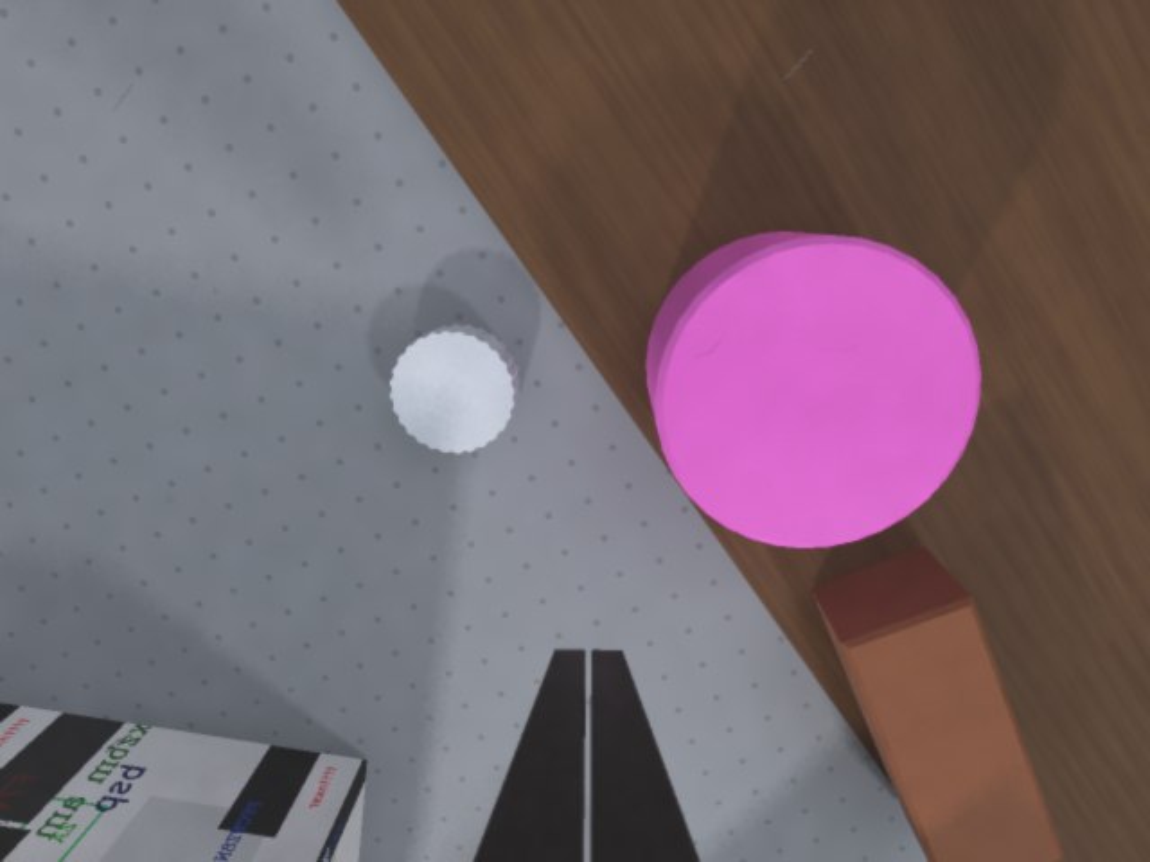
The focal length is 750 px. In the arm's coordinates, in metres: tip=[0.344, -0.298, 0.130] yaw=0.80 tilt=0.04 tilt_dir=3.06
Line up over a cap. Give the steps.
Cap: at (455, 388)
Where the gripper would land: (596, 493)
Gap right in the picture ~ -0.031 m
Gap up in the picture ~ 0.028 m
Picture right, in the arm's axes = (cos(yaw), sin(yaw)) = (cos(0.80), sin(0.80)) = (0.697, 0.717)
Picture up, in the arm's axes = (-sin(yaw), cos(yaw)) = (-0.717, 0.697)
Move = gap right * picture right + gap up * picture up = -0.031 * (0.697, 0.717) + 0.028 * (-0.717, 0.697) = (-0.042, -0.003) m
Target = tip + move = (0.344, -0.298) + (-0.042, -0.003) = (0.302, -0.301) m
Length of the move = sqrt((-0.042)**2 + (-0.003)**2) = 0.042 m
Lined up before moving (within 0.02 m)? 0.042 >= 0.02, so no
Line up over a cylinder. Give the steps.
Cylinder: at (811, 387)
Where the gripper would land: (596, 493)
Gap right in the picture ~ 0.038 m
Gap up in the picture ~ 0.036 m
Picture right, in the arm's axes = (cos(yaw), sin(yaw)) = (cos(0.80), sin(0.80)) = (0.697, 0.717)
Picture up, in the arm's axes = (-sin(yaw), cos(yaw)) = (-0.717, 0.697)
Move = gap right * picture right + gap up * picture up = 0.038 * (0.697, 0.717) + 0.036 * (-0.717, 0.697) = (0.001, 0.052) m
Target = tip + move = (0.344, -0.298) + (0.001, 0.052) = (0.345, -0.246) m
Length of the move = sqrt(0.001**2 + 0.052**2) = 0.052 m
Lined up before moving (within 0.02 m)? 0.052 >= 0.02, so no
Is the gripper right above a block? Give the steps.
Block: at (938, 712)
Where the gripper would land: (596, 493)
Gap right in the picture ~ 0.074 m
Gap up in the picture ~ -0.039 m
Picture right, in the arm's axes = (cos(yaw), sin(yaw)) = (cos(0.80), sin(0.80)) = (0.697, 0.717)
Picture up, in the arm's axes = (-sin(yaw), cos(yaw)) = (-0.717, 0.697)
Move = gap right * picture right + gap up * picture up = 0.074 * (0.697, 0.717) + (-0.039) * (-0.717, 0.697) = (0.080, 0.026) m
Target = tip + move = (0.344, -0.298) + (0.080, 0.026) = (0.424, -0.272) m
Length of the move = sqrt(0.080**2 + 0.026**2) = 0.084 m
Lined up (within 0.02 m)? 0.084 >= 0.02, so no
